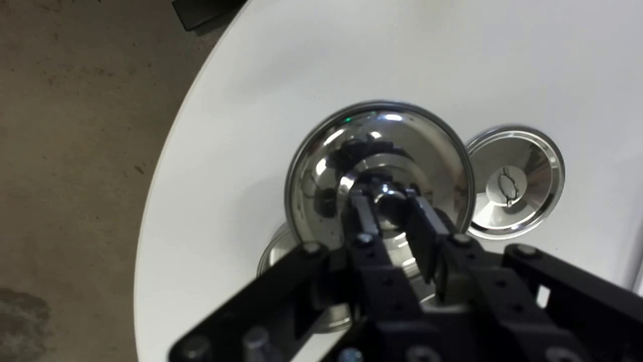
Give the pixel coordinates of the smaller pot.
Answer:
(277, 249)

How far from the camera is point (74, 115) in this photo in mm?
1006

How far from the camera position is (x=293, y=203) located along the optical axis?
189 mm

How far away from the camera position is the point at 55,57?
96.4 cm

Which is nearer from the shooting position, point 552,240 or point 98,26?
point 552,240

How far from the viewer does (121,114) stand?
101.2cm

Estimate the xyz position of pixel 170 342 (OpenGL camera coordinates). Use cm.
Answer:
(-14.3, -15.2, -34.7)

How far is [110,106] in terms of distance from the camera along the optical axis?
1004 millimetres

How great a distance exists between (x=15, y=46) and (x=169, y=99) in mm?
399

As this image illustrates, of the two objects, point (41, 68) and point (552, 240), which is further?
point (41, 68)

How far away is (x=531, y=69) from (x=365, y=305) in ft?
0.909

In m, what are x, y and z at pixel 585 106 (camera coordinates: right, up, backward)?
(0.216, 0.061, -0.302)

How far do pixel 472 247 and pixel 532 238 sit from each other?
0.254 meters

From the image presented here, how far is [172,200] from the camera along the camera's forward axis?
1.006ft

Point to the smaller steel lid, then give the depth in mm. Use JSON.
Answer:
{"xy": [512, 193], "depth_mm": 315}

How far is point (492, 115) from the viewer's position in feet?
0.987

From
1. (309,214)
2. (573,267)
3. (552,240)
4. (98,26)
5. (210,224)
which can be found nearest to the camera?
(573,267)

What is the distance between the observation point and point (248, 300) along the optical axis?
9.8 centimetres

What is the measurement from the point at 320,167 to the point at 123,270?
46.84 inches
